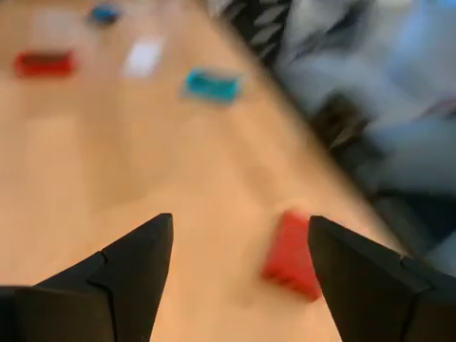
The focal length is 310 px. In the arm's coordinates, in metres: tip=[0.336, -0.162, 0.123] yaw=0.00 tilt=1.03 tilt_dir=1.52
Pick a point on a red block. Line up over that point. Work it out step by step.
Red block: pixel (289, 271)
Going straight down, the gripper lands at: (210, 323)
Offset right in the picture ≈ 0.054 m
Offset up in the picture ≈ 0.029 m
Picture right, in the arm's axes = (cos(yaw), sin(yaw)) = (cos(0.00), sin(0.00)) = (1.000, 0.000)
Picture up, in the arm's axes = (-sin(yaw), cos(yaw)) = (0.000, 1.000)
Move = offset right * picture right + offset up * picture up = 0.054 * (1.000, 0.000) + 0.029 * (0.000, 1.000) = (0.054, 0.029) m
Goal = tip + move = (0.336, -0.162) + (0.054, 0.029) = (0.390, -0.133) m
Length of the move = sqrt(0.054^2 + 0.029^2) = 0.061 m
Lined up to begin with (within 0.02 m)? 0.061 >= 0.02, so no
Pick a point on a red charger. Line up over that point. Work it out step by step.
Red charger: pixel (35, 63)
Going straight down, the gripper lands at: (210, 323)
Offset right in the picture ≈ -0.208 m
Offset up in the picture ≈ 0.272 m
Picture right, in the arm's axes = (cos(yaw), sin(yaw)) = (cos(0.00), sin(0.00)) = (1.000, 0.000)
Picture up, in the arm's axes = (-sin(yaw), cos(yaw)) = (0.000, 1.000)
Move = offset right * picture right + offset up * picture up = -0.208 * (1.000, 0.000) + 0.272 * (0.000, 1.000) = (-0.208, 0.272) m
Goal = tip + move = (0.336, -0.162) + (-0.208, 0.272) = (0.128, 0.110) m
Length of the move = sqrt((-0.208)^2 + 0.272^2) = 0.342 m
Lined up to begin with (within 0.02 m)? 0.342 >= 0.02, so no
